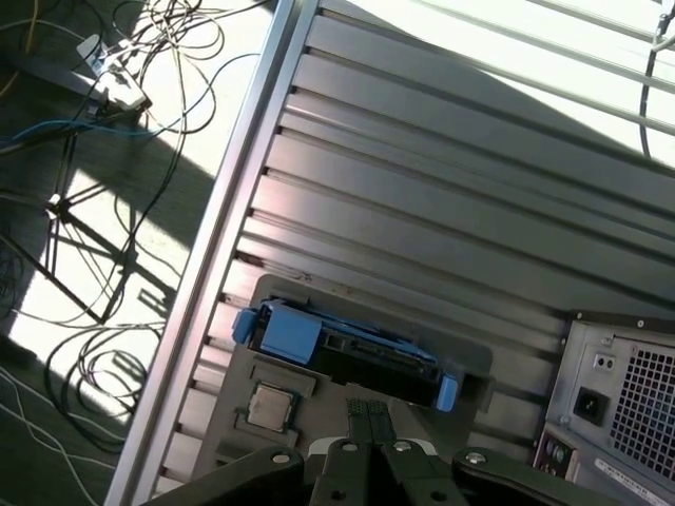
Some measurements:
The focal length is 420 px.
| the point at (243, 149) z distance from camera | 37 cm |
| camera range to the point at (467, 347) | 37 cm |
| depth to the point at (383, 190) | 38 cm |
